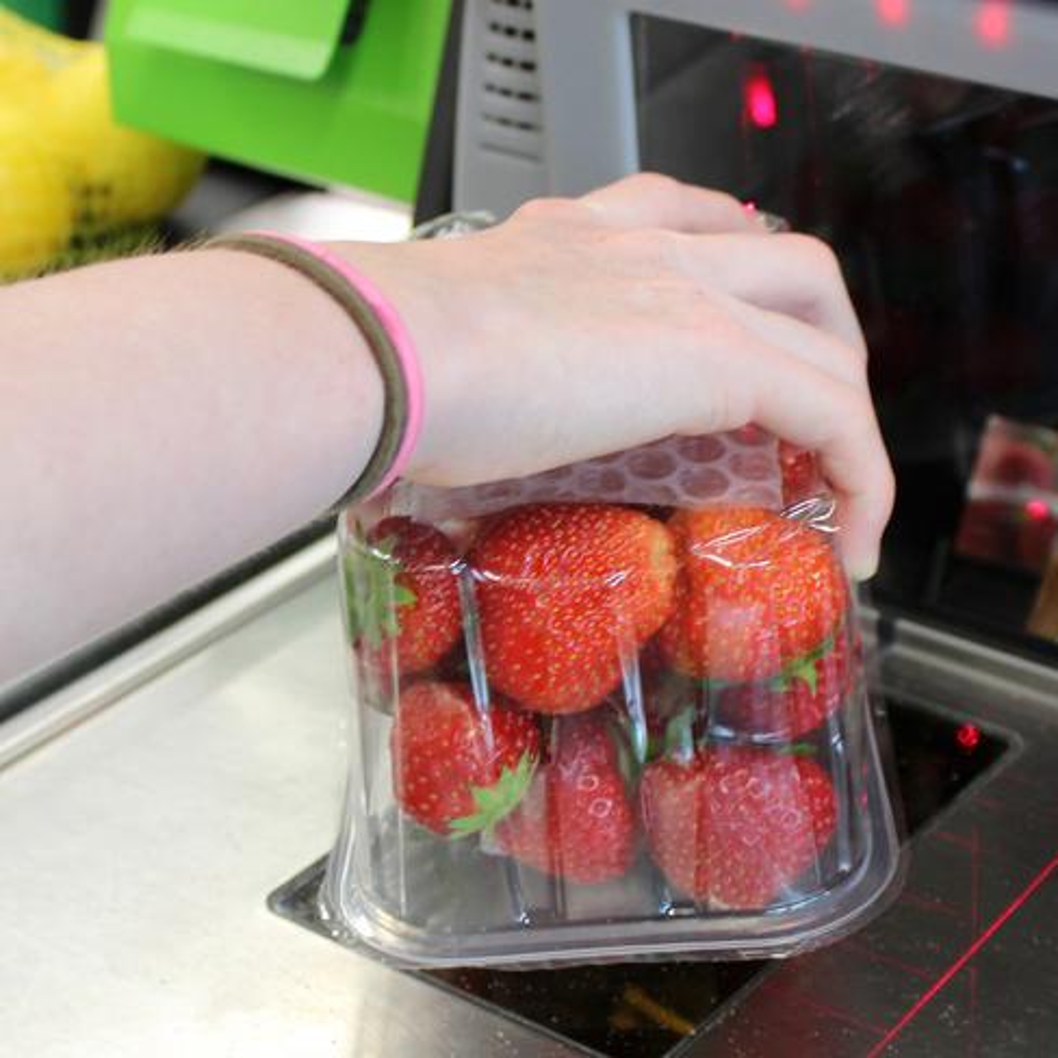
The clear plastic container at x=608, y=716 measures 5 inches across.
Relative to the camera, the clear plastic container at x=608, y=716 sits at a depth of 26 inches.
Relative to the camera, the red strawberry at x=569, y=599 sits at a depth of 26 inches.
